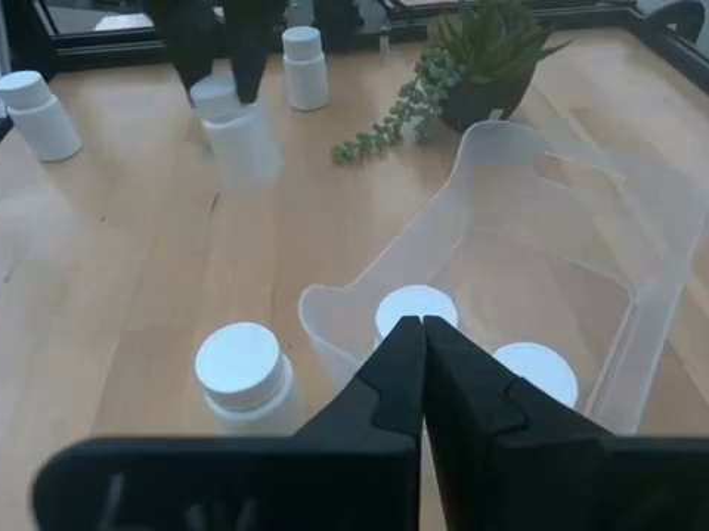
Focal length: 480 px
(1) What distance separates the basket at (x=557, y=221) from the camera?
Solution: Somewhere near 350 millimeters.
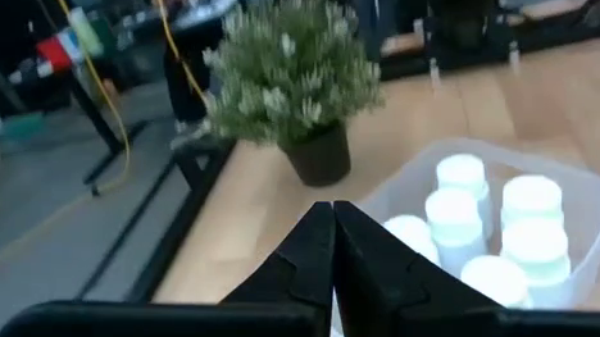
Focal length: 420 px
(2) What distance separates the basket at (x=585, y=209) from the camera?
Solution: Somewhere near 298 millimeters.
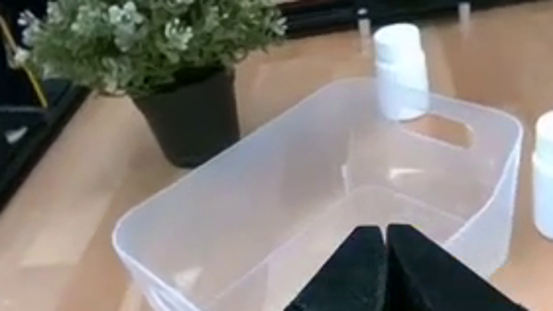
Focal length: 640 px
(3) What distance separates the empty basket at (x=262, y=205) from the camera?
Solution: Somewhere near 411 millimeters.
